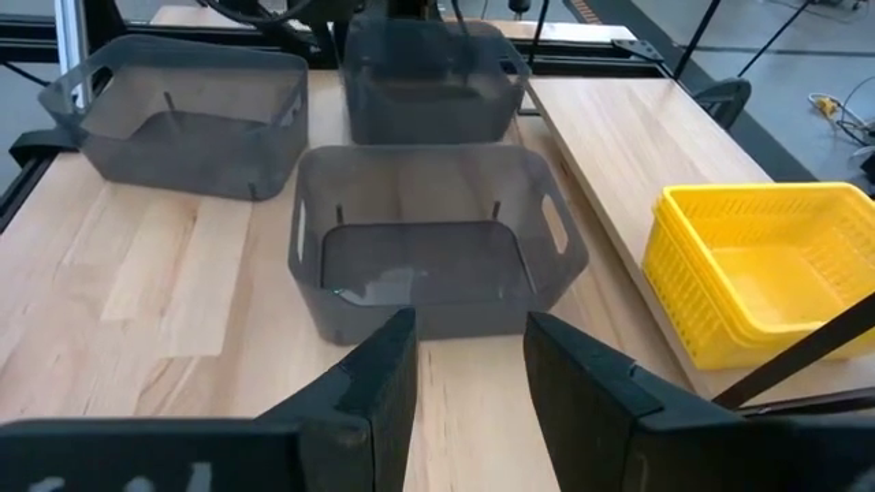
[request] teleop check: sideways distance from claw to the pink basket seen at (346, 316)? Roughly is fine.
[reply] I can't answer that: there isn't a pink basket in the photo.
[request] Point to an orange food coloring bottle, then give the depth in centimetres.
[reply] I can't spot any orange food coloring bottle.
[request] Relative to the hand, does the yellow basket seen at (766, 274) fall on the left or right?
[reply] right
